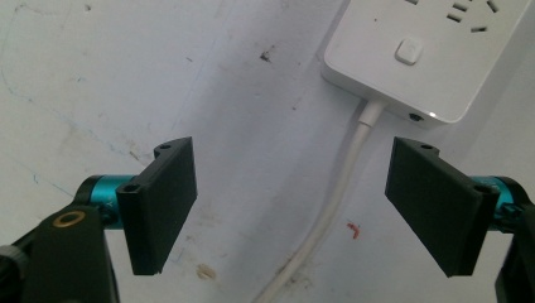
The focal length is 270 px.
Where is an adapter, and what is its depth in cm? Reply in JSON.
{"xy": [415, 49], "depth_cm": 15.2}
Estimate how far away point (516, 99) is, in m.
0.170
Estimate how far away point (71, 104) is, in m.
0.225
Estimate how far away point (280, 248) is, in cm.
19.5
